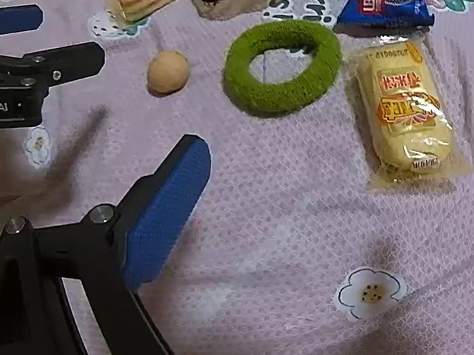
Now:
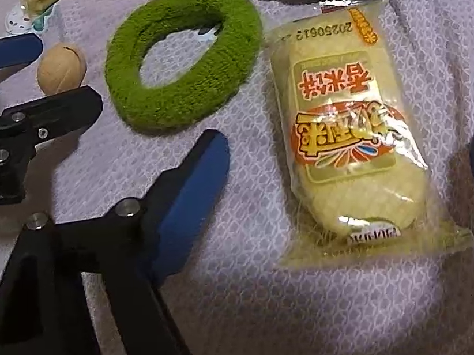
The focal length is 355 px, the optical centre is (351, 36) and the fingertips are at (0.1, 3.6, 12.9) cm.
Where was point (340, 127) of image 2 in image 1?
[406, 105]
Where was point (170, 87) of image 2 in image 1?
[289, 83]
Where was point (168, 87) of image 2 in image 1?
[287, 83]
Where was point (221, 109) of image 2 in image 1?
[317, 100]
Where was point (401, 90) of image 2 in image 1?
[436, 89]
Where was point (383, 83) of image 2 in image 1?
[427, 84]
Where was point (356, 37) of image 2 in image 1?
[410, 58]
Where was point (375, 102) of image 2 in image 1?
[424, 93]
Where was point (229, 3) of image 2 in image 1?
[319, 33]
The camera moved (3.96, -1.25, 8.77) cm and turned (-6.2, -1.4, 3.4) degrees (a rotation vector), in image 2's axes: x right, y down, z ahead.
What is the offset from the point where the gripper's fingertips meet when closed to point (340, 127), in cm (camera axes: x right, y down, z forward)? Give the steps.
Same point in image 1: (406, 105)
Lens distortion: small
Without the rotation = (406, 105) rotated by (6.2, 1.4, -3.4) degrees = (417, 62)
Parallax in x = 417 − 340 = 77 px
Pixels from centre = 417 − 351 = 66 px
Depth = (focal length × move right − pixels from centre × move ahead) ÷ parallax = (355 × 3.96 − 66 × 8.77) ÷ 77 = (1405.8 − 578.82) ÷ 77 = 826.98 ÷ 77 = 10.7 cm
Right of the camera = (x − centre x) × depth ÷ focal length = (340 − 351) × 10.7 ÷ 355 = -0.3 cm
Down from the camera = (y − centre y) × depth ÷ focal length = (127 − 36) × 10.7 ÷ 355 = 2.7 cm
Offset = (right, down, depth) − fingertips = (-0.3, 2.7, 10.7) − (0.1, 3.6, 12.9) = (-0.4, -0.9, -2.2) cm
Between the fingers? maybe
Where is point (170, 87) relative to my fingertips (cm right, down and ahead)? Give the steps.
Same point in image 1: (289, 83)
Lens distortion: too large to triangulate
Depth ≈ 12.5 cm
Right of the camera ≈ -7.1 cm
Down from the camera ≈ 2.0 cm
Offset = (right, down, depth) − fingertips = (-7.1, 2.0, 12.5) − (0.1, 3.6, 12.9) = (-7.2, -1.6, -0.4) cm
Between the fingers? no
